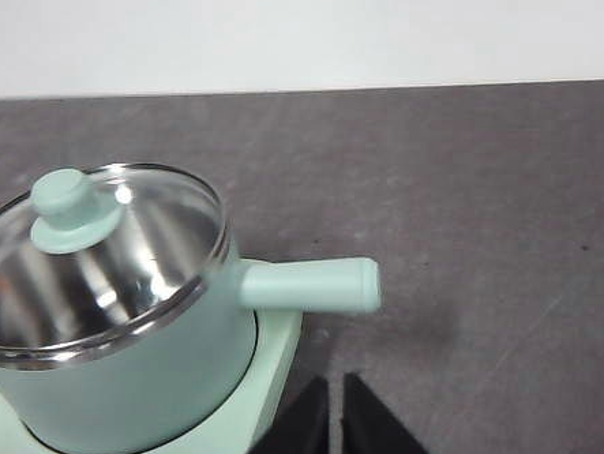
I'd like the distance from the camera to the dark table seen at x=567, y=266. 47.6 cm
Please report the distance between the lens and the spot at pixel x=187, y=51. 81.1 cm
The steamer seen at x=132, y=360 is how far from the camera? 30.5 cm
What's the range from the camera to the spot at pixel x=481, y=55? 71.6 cm
